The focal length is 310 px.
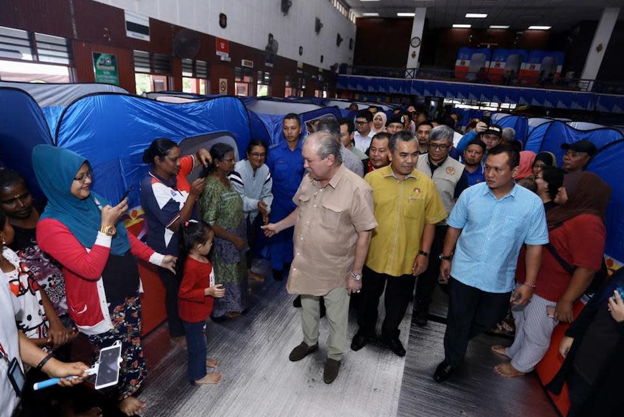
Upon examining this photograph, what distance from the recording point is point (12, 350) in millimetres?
1129

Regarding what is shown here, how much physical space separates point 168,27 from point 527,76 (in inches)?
798

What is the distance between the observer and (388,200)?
2.20 meters

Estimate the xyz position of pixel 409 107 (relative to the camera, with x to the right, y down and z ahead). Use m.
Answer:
(2.90, -3.01, 9.39)

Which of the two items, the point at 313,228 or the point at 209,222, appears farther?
the point at 209,222

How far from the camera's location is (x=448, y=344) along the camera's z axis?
2297 mm

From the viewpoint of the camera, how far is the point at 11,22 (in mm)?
4136

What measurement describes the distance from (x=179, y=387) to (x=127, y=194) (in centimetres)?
137

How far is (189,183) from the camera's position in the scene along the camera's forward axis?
2.73m

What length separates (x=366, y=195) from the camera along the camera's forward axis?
1951 mm

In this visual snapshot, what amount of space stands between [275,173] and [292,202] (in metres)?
0.35

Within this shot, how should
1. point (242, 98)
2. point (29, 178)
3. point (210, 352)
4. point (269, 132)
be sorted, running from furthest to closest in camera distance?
1. point (242, 98)
2. point (269, 132)
3. point (210, 352)
4. point (29, 178)

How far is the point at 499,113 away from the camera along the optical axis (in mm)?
12263

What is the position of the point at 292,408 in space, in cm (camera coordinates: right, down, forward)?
(-13, 129, 204)

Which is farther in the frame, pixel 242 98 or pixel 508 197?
pixel 242 98

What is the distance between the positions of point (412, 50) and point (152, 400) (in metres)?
21.2

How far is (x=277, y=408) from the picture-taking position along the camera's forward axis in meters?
2.02

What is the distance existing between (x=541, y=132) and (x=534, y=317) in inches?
231

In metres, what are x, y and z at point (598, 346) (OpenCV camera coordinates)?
(1.42, 0.68, 1.59)

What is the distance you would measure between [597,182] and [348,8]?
2097cm

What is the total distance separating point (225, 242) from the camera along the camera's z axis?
2532mm

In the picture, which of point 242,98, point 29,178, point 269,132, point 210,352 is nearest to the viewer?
point 29,178

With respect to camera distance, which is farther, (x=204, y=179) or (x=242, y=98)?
(x=242, y=98)
